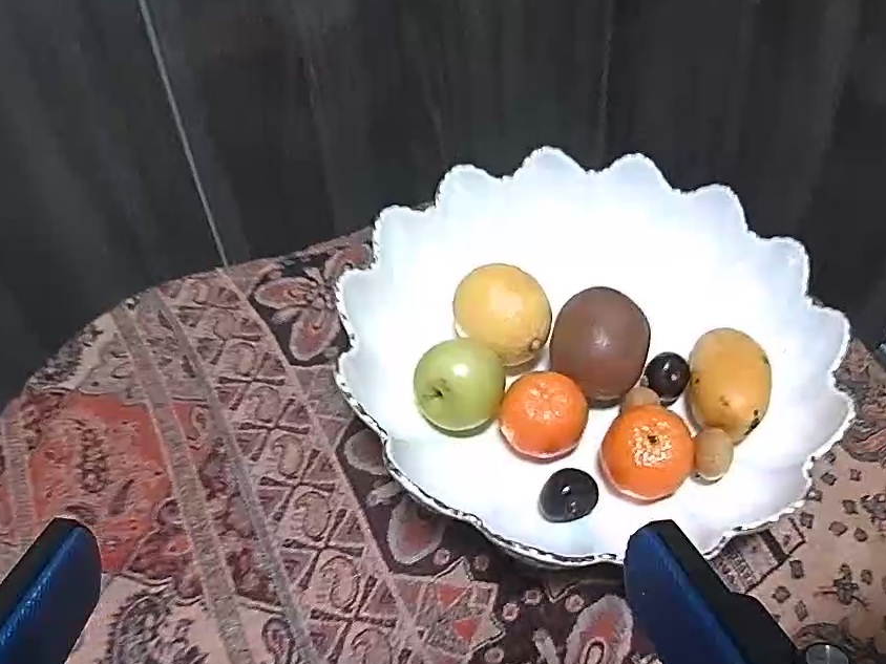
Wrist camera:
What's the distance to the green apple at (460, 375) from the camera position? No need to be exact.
32 cm

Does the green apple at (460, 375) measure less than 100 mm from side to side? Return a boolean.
true

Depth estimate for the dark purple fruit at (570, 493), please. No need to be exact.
29 cm

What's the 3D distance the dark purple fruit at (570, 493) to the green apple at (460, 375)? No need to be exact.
8 cm

